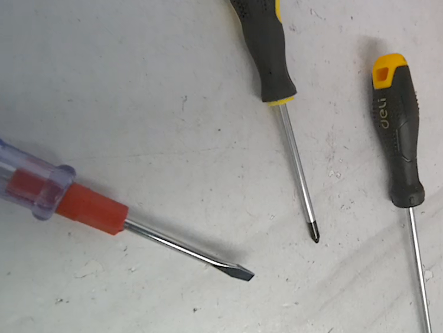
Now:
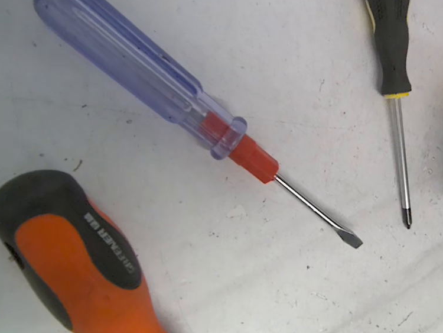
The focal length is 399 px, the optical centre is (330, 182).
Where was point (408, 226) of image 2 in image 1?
[316, 240]
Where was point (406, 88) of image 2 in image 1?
[290, 91]
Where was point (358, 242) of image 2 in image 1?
[249, 274]
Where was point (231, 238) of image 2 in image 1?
[87, 298]
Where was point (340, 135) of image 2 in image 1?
[217, 156]
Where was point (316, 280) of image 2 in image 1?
[207, 320]
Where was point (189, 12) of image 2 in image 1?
out of view
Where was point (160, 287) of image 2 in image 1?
out of view
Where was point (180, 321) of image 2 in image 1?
out of view
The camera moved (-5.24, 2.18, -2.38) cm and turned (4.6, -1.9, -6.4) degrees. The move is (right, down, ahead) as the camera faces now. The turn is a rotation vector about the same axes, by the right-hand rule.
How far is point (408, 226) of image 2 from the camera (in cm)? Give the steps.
In image 1: (316, 240)
Lens distortion: small
Without the rotation = (316, 240) rotated by (-4.6, 1.9, 6.4) degrees = (321, 272)
Disparity in x = 321 - 408 = -87 px
Pixels from centre = 321 - 330 = -9 px
Depth = (focal length * move right - pixels from centre * move ahead) / disparity = (399 * (-5.24) - (-9) * (-2.38)) / (-87) = (-2090.76 - 21.42) / (-87) = -2112.18 / (-87) = 24.3 cm
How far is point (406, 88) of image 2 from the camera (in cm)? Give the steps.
In image 1: (290, 91)
Lens distortion: small, but non-square pixels can throw off triangulation
Depth: about 22.4 cm
